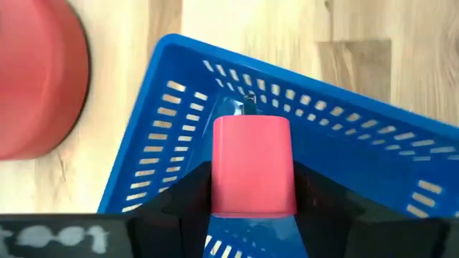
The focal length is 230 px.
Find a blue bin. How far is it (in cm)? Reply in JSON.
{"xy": [381, 149], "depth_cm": 12.2}
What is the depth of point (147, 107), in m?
0.108
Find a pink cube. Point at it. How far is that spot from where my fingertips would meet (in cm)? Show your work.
Where the fingertips would meet: at (252, 172), depth ≈ 11.0 cm
Pink cube: at (252, 160), depth ≈ 8.9 cm
Ahead = object depth − fingertip depth = 8.9 − 11.0 = -2.1 cm
Right of the fingertips ≈ -0.2 cm
Down from the fingertips ≈ -0.8 cm
Total distance = √(ahead² + right² + down²) = √((-2.1)² + (-0.2)² + (-0.8)²) = 2.3 cm
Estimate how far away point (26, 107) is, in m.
0.160
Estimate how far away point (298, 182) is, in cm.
9.1
